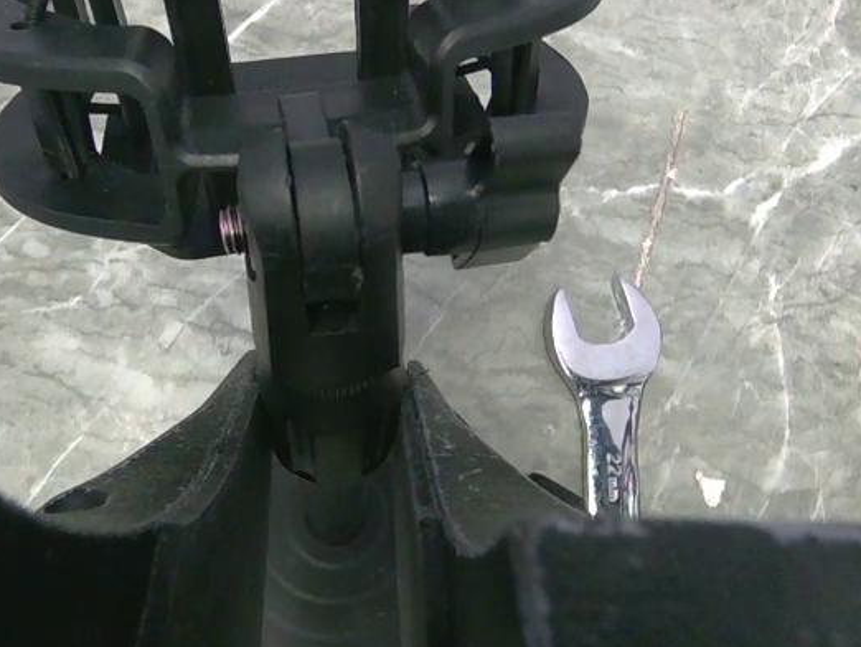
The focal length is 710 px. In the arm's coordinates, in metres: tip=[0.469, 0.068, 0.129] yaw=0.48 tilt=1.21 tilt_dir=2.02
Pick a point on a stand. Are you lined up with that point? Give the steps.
Stand: pixel (319, 268)
Going straight down, the gripper lands at: (343, 371)
Error right in the picture ≈ -0.007 m
Error up in the picture ≈ 0.002 m
Picture right, in the arm's axes = (cos(yaw), sin(yaw)) = (cos(0.48), sin(0.48)) = (0.887, 0.462)
Picture up, in the arm's axes = (-sin(yaw), cos(yaw)) = (-0.462, 0.887)
Move = error right × picture right + error up × picture up = -0.007 × (0.887, 0.462) + 0.002 × (-0.462, 0.887) = (-0.007, -0.001) m
Goal = tip + move = (0.469, 0.068) + (-0.007, -0.001) = (0.462, 0.067) m
Length of the move = √((-0.007)² + (-0.001)²) = 0.007 m
Lined up (within 0.02 m)? 0.007 < 0.02, so yes
